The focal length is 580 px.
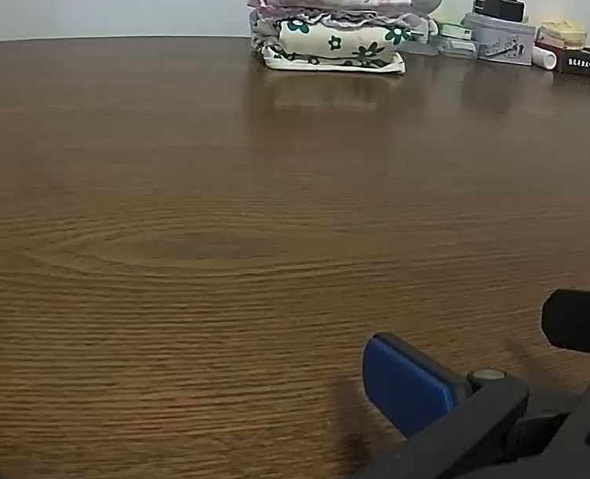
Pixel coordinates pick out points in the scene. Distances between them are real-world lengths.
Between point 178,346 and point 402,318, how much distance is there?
3.28 inches

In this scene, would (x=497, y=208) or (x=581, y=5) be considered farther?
(x=581, y=5)

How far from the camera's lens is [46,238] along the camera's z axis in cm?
23.2

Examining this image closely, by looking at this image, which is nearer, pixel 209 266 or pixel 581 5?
pixel 209 266

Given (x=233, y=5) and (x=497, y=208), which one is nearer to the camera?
(x=497, y=208)

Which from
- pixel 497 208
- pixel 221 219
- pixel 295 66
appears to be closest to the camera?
pixel 221 219

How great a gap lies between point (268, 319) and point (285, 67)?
1.391ft

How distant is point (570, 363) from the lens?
0.20 m

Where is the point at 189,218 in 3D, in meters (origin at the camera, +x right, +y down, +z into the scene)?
(-0.048, -0.010, 0.263)

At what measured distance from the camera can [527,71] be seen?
77.2 cm

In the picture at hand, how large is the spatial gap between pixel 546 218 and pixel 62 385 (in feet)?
0.87

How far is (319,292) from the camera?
22.1 cm

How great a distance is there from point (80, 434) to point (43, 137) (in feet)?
0.83

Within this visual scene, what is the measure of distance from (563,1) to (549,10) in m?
0.04

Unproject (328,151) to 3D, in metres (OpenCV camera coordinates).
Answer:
(0.022, -0.055, 0.366)

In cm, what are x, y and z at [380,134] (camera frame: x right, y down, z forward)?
(6.3, -7.4, 41.2)

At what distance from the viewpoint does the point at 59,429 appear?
0.473 ft

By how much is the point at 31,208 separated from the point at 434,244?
0.626 feet

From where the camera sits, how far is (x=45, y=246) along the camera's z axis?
0.23 metres

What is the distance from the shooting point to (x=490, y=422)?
81 mm

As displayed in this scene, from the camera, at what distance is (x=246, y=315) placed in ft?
0.67

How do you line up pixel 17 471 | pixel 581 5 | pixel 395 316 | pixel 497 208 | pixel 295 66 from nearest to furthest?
pixel 17 471 < pixel 395 316 < pixel 497 208 < pixel 295 66 < pixel 581 5

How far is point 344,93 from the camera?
1.685 ft
